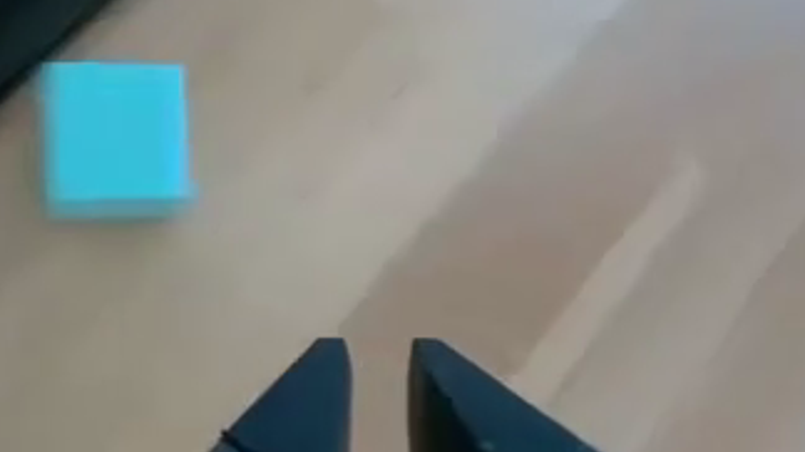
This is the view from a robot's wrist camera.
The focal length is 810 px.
I'd like to know the width of the teal block. (Unit: millimeters) No need to be exact.
roughly 31mm

Range to the teal block in millimeters? No need to be exact.
roughly 181mm

